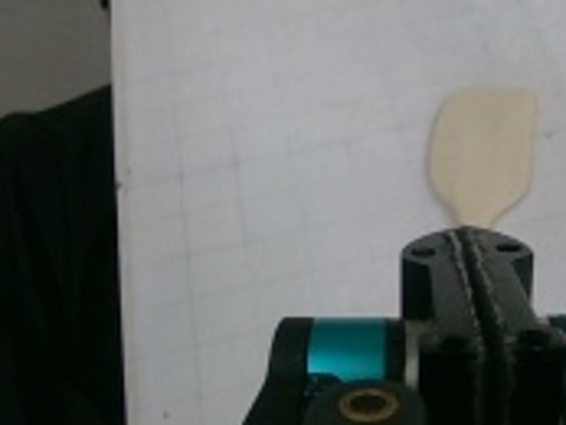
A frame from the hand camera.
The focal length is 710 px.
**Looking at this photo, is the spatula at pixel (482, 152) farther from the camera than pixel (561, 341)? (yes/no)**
yes

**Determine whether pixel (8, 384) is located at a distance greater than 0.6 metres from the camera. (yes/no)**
no

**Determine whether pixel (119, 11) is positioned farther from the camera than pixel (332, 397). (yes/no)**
yes

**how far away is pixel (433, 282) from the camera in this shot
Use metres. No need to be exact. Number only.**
0.10

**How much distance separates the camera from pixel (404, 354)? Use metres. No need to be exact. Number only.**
0.09

